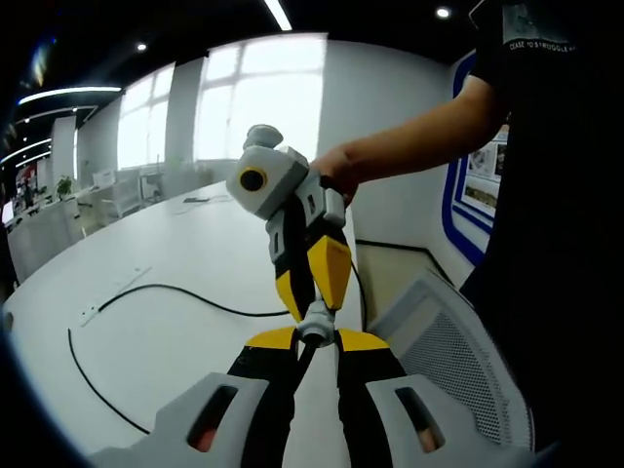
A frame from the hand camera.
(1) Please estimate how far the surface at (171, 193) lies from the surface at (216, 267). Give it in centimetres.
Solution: I'd say 125.4 centimetres.
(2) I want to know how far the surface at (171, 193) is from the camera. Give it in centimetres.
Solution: 131.6 centimetres.
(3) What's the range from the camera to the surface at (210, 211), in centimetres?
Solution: Maybe 96.0 centimetres.
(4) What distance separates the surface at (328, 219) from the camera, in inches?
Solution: Its depth is about 6.2 inches.
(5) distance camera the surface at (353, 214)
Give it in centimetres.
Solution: 248.7 centimetres or so.
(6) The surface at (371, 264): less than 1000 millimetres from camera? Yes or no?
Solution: no
